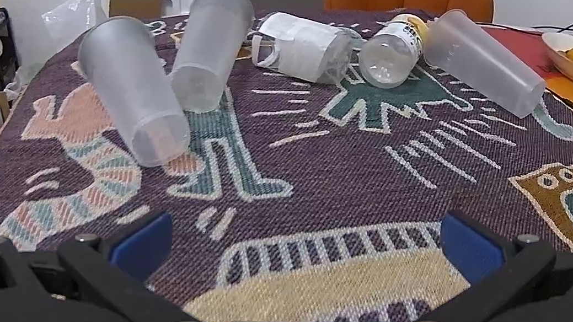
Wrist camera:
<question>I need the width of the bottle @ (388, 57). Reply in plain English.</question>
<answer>The bottle @ (388, 57) measures 5.9 centimetres across.</answer>
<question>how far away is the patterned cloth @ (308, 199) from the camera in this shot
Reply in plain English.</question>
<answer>In this image, the depth of the patterned cloth @ (308, 199) is roughly 31.2 centimetres.</answer>
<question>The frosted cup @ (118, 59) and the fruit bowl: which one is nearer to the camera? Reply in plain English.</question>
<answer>Of the fruit bowl and the frosted cup @ (118, 59), the one nearer the lens is the frosted cup.</answer>
